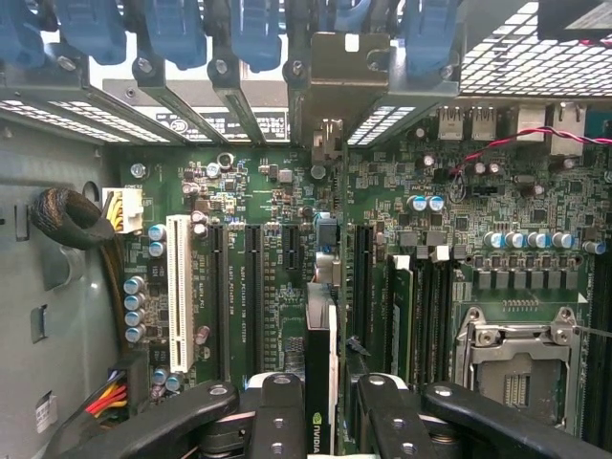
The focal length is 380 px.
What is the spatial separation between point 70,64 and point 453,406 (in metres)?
0.131

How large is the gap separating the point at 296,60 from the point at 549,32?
0.059 meters

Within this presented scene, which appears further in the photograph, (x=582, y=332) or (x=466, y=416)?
(x=582, y=332)

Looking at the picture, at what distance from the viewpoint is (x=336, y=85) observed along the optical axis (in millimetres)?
96

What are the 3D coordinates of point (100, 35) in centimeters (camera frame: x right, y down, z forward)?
(-4.8, -4.7, 8.8)

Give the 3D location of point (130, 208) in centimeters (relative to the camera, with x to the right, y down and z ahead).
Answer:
(-9.0, -1.3, 19.4)

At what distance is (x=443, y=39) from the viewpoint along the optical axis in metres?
0.089

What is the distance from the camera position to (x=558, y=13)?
7.8cm

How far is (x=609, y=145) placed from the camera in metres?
0.215

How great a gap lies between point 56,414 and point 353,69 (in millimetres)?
188

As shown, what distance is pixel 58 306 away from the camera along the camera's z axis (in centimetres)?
16.7

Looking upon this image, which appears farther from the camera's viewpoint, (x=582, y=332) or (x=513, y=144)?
(x=582, y=332)

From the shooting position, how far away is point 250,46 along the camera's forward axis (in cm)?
9.0

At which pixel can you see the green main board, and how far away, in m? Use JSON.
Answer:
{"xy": [276, 259], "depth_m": 0.215}

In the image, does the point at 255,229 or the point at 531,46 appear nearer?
the point at 531,46

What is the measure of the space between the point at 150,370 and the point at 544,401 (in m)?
0.235

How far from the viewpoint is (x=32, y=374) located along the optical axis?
0.497 ft

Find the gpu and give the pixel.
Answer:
(321, 354)

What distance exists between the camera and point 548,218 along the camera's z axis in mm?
218
